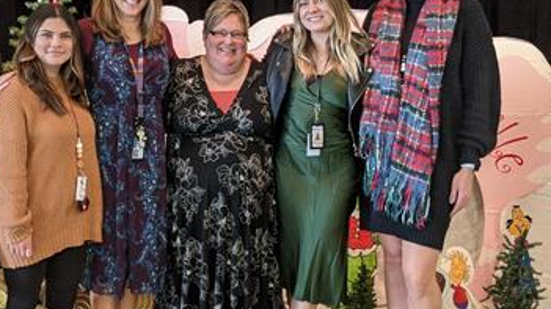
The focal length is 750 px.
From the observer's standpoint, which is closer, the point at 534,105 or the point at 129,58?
the point at 129,58

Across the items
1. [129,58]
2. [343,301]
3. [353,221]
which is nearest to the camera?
[129,58]

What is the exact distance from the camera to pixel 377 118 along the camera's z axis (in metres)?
2.54

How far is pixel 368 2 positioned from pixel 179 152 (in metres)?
7.54

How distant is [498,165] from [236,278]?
175cm

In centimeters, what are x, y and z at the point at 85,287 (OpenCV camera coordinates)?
(-67, 47, 265)

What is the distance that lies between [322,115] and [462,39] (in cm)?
52

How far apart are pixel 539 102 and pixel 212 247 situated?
2.00 m

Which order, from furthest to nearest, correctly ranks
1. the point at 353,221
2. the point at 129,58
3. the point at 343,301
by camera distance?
1. the point at 353,221
2. the point at 343,301
3. the point at 129,58

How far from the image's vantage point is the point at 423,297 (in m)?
2.65

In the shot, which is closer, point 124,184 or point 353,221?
point 124,184

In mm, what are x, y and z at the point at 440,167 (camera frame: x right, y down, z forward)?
(548, 41, 2564)

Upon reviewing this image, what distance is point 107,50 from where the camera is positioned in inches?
97.6

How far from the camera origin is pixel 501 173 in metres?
3.79

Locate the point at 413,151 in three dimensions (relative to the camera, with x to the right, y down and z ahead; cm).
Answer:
(45, -1, 250)

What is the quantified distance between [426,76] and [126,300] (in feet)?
4.24

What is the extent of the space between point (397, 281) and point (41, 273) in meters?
1.24

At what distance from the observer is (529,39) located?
999cm

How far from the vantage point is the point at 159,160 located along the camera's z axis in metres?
2.56

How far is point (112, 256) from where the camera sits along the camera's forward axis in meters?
2.57

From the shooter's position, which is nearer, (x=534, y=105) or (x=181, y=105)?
(x=181, y=105)

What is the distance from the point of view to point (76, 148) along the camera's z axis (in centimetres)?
235

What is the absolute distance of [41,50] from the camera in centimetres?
231
